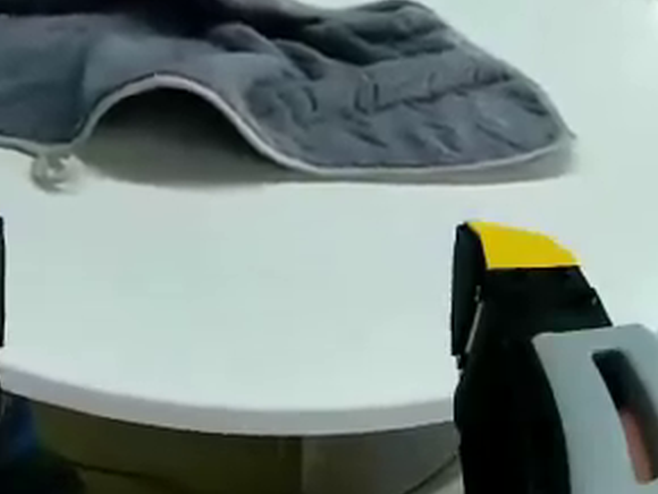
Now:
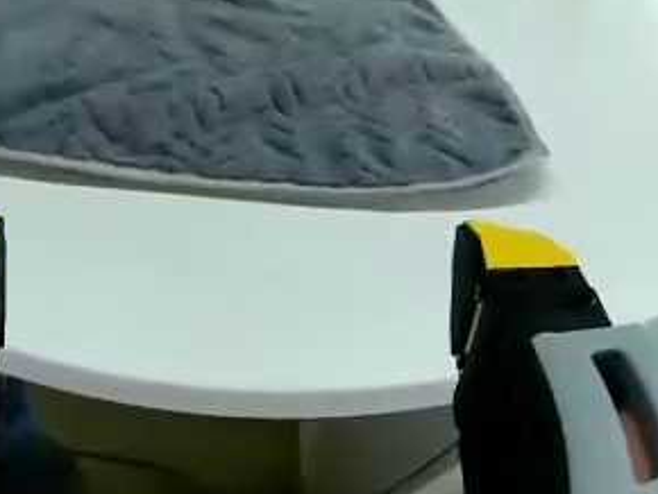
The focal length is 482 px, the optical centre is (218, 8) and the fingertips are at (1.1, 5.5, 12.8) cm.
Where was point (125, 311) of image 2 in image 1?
[127, 329]
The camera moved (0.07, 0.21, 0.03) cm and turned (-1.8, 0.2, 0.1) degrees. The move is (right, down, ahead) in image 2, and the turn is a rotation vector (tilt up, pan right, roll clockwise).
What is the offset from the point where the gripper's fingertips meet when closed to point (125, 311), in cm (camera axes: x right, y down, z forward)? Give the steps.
Match in image 1: (127, 329)
Lens distortion: too large to triangulate
Depth by eye ≈ 14.0 cm
Right of the camera ≈ -3.2 cm
Down from the camera ≈ 10.5 cm
Offset = (right, down, depth) - fingertips = (-3.2, 10.5, 14.0) - (1.1, 5.5, 12.8) = (-4.3, 5.0, 1.2) cm
Would closing now pinch that exact spot? no
